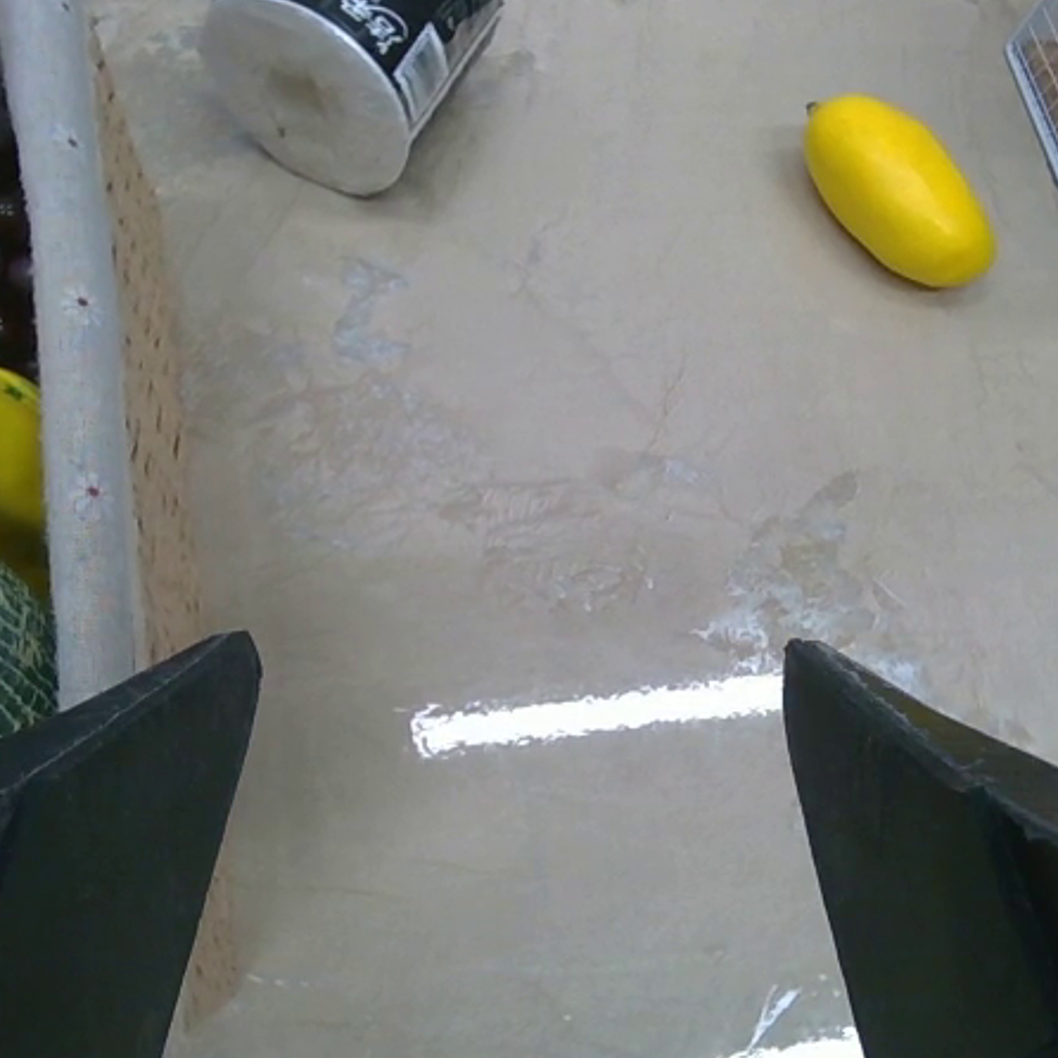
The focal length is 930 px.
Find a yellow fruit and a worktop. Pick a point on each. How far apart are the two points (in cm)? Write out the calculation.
Yellow fruit: pixel (897, 183), depth ≈ 45.6 cm
Worktop: pixel (577, 456), depth ≈ 42.4 cm
Gap across the image ≈ 21.0 cm
Depth gap = 45.6 - 42.4 = 3.2 cm
Straight-line distance = √(gap across the image² + depth gap²) = √(21.0² + 3.2²) = 21.2 cm
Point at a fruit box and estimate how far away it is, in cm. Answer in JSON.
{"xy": [43, 288], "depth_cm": 21.3}
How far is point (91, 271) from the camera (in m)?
0.219
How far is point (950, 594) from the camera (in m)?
0.433
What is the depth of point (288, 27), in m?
0.370
